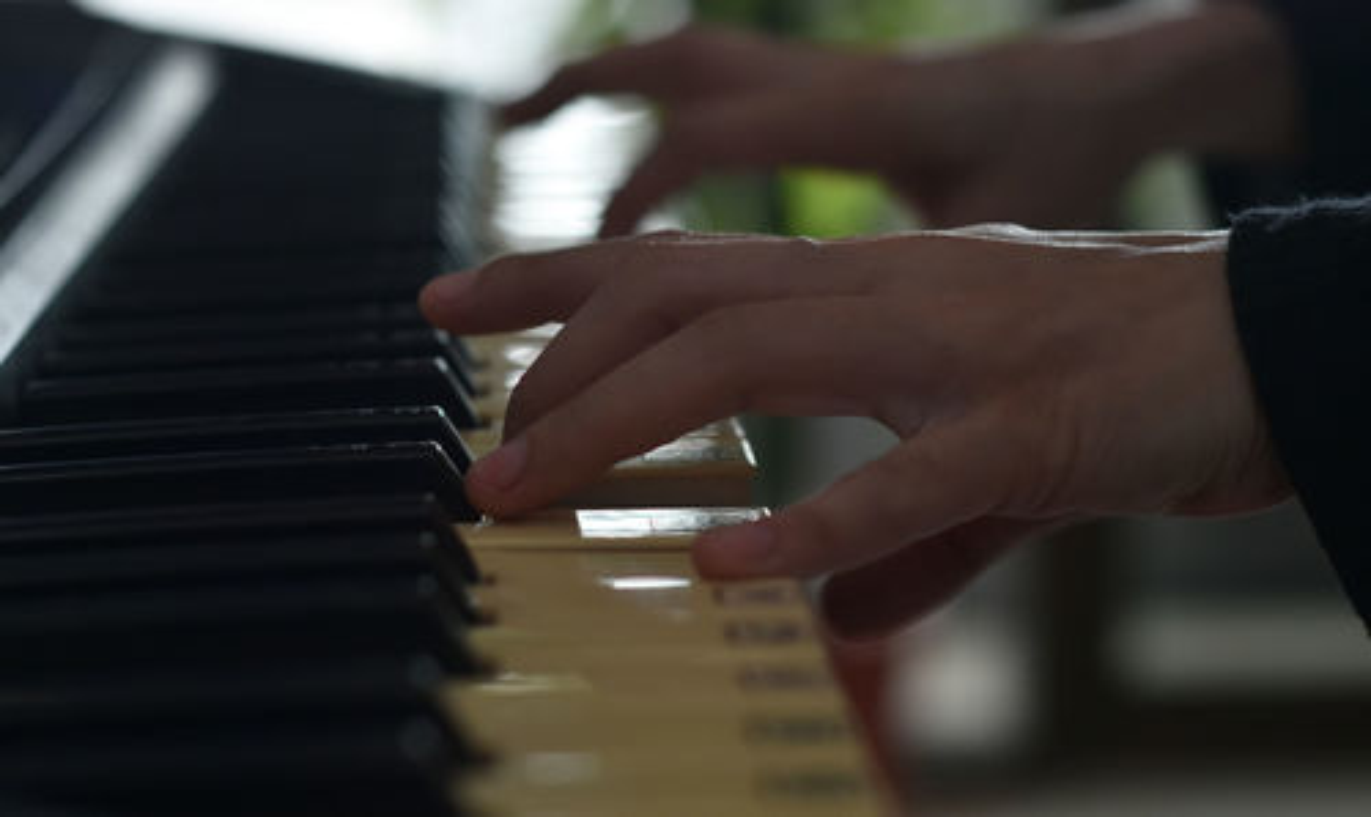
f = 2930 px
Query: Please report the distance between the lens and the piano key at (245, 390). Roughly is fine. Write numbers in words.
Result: six hundred one millimetres
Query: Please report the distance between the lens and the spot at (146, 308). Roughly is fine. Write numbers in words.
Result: six hundred sixty-seven millimetres
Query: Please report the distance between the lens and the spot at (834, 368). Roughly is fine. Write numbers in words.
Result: five hundred fifty-two millimetres
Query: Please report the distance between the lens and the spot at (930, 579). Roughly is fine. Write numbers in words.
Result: six hundred sixty-nine millimetres
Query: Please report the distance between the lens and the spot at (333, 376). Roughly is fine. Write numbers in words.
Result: six hundred five millimetres
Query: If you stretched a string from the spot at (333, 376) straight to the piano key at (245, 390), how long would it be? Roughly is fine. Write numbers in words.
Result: eighteen millimetres
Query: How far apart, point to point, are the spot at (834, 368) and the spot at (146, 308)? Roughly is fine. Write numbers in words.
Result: one hundred ninety millimetres
